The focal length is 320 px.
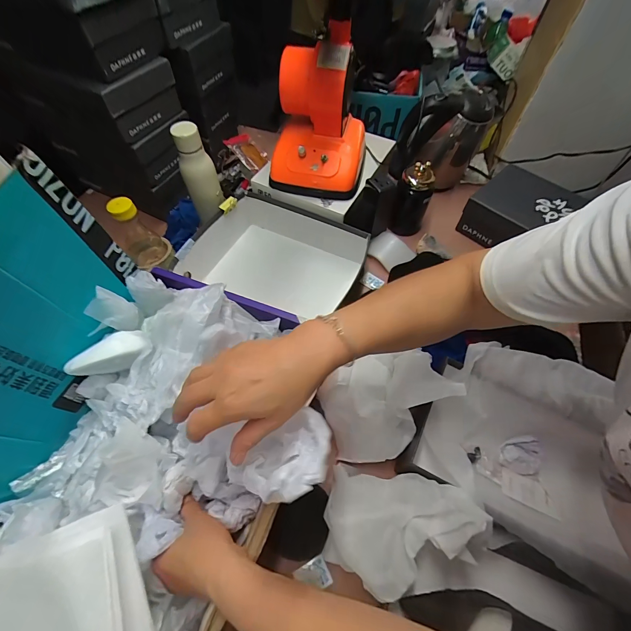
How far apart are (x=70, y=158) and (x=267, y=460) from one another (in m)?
0.854

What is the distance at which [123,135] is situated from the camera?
23.07 inches

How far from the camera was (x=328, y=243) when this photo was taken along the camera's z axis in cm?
70.1

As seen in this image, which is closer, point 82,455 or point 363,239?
point 82,455

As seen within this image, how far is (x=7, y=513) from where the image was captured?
0.364 metres

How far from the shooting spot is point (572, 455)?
0.480 metres

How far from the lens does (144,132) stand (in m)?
0.614

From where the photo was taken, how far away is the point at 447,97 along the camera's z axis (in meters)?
0.677

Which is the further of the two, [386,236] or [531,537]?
[386,236]

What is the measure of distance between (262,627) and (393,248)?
2.057ft

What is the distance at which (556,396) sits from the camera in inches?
17.80

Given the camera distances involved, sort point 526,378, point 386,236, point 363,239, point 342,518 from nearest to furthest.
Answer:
point 342,518, point 526,378, point 363,239, point 386,236

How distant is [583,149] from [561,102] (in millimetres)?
119

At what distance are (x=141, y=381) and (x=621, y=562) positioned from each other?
0.601 metres

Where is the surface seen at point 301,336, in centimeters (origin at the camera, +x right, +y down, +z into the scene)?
(-1.3, 1.9, 29.1)

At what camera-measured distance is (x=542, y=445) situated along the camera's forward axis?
494mm

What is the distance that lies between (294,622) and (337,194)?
63.0 centimetres

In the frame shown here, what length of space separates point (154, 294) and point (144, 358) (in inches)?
3.74

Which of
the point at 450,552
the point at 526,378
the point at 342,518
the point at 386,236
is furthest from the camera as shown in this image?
the point at 386,236

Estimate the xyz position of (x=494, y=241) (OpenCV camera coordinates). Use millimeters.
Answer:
(405, -167, 719)

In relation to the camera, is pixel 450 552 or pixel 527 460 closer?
pixel 450 552

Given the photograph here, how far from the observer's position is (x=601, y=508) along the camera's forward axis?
450mm

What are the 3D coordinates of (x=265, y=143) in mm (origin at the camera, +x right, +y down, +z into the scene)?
(-159, -545, 1009)
